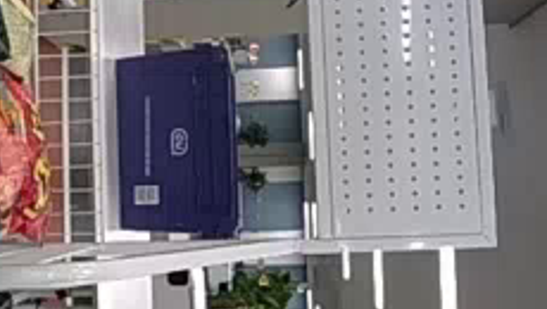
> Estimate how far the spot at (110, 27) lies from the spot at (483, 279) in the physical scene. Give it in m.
That's roughly 3.14 metres.
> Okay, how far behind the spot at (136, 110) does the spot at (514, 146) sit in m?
Depth difference is 1.73 metres.
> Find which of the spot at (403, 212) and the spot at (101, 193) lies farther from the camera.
The spot at (101, 193) is the farther one.
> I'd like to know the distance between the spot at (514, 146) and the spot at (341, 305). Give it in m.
Close to 5.57 metres.
